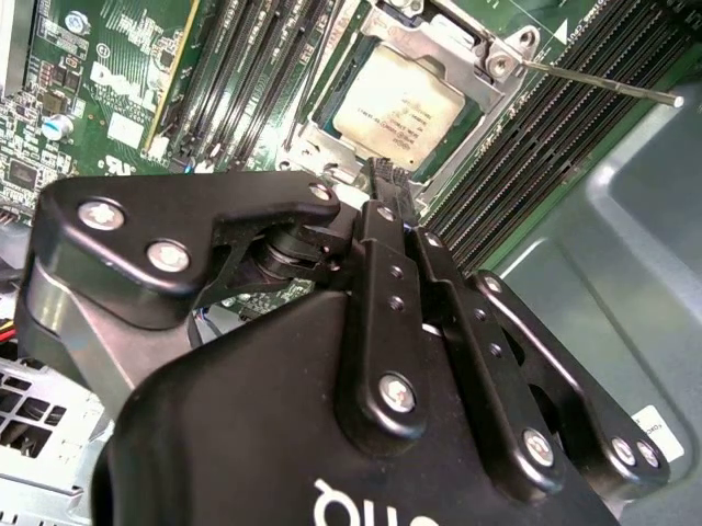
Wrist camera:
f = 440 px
Distance (pixel [25, 284], the cpu located at [397, 103])	6 inches.
pixel [21, 502] camera range	8 inches.
the cpu located at [397, 103] depth from viewpoint	7 inches.
the thin latch lever located at [598, 82] depth from viewpoint	5 inches.
the motherboard located at [99, 78] observed depth	7 inches.
